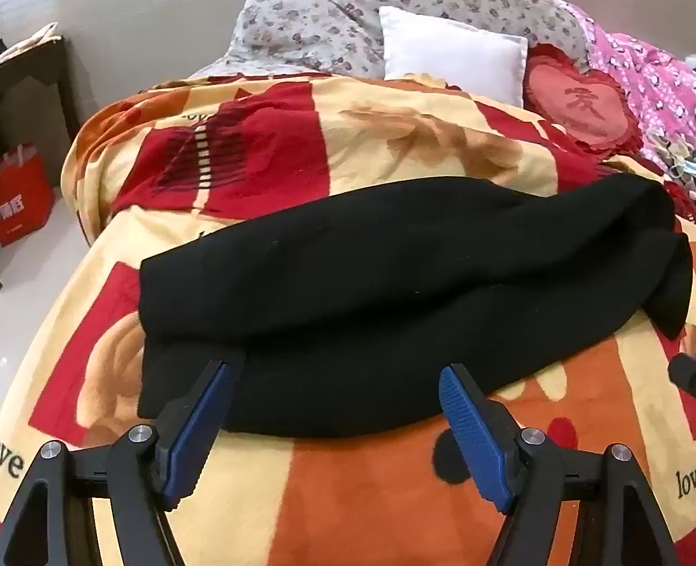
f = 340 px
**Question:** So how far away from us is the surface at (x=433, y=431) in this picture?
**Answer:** About 0.174 metres

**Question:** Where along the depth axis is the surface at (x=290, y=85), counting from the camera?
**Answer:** About 0.379 metres

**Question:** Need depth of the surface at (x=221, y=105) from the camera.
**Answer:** About 0.450 metres

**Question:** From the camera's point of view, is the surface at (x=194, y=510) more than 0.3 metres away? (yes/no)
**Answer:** No

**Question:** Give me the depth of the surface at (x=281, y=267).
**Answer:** About 0.194 metres

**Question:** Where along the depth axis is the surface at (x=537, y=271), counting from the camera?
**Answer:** About 0.232 metres

